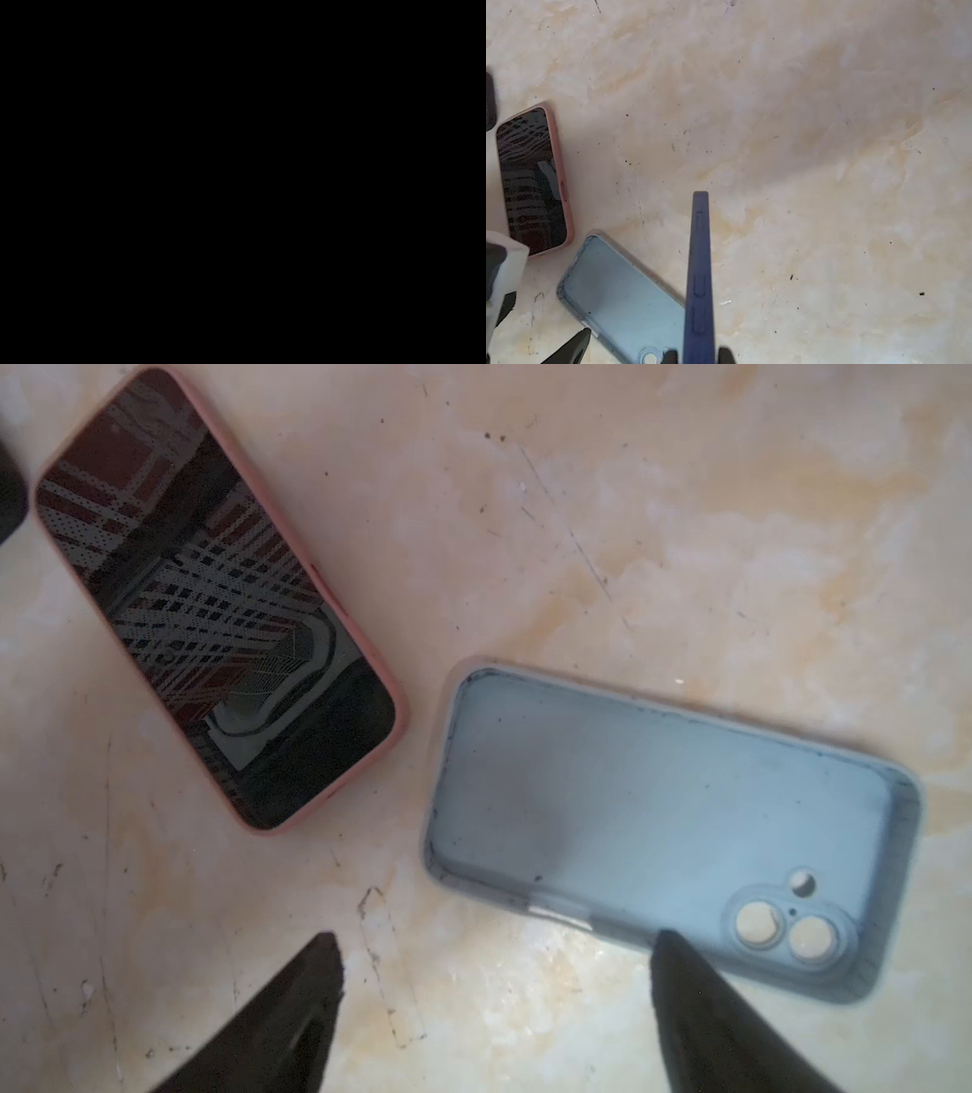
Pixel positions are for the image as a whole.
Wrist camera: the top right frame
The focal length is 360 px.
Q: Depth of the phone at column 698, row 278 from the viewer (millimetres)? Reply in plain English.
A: The range from the camera to the phone at column 698, row 278 is 109 millimetres.
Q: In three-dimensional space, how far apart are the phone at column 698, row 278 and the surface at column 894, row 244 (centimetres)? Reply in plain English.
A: Measured in 3D, the distance from the phone at column 698, row 278 to the surface at column 894, row 244 is 23.8 centimetres.
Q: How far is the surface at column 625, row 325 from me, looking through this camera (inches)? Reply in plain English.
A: The distance from the camera to the surface at column 625, row 325 is 13.0 inches.
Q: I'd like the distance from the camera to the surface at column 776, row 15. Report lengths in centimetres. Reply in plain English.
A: From the viewpoint of this photo, the surface at column 776, row 15 is 34.4 centimetres away.
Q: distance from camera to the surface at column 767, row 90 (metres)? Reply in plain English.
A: The z-distance from the camera to the surface at column 767, row 90 is 0.337 metres.
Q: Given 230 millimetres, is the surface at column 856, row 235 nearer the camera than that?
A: No
